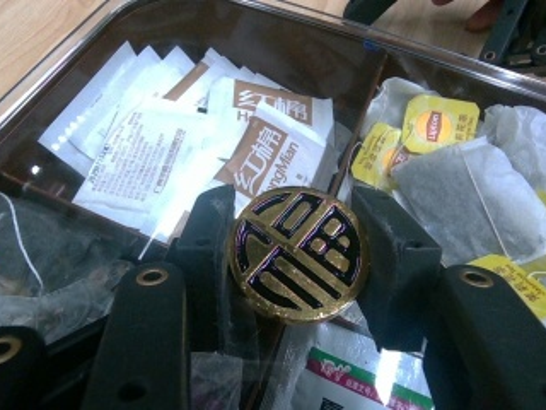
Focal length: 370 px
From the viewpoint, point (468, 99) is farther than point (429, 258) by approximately 9.6 cm.
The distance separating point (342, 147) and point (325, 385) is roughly 12.0 cm.
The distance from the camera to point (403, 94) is 16.9 cm.
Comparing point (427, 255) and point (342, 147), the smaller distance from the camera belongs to point (427, 255).
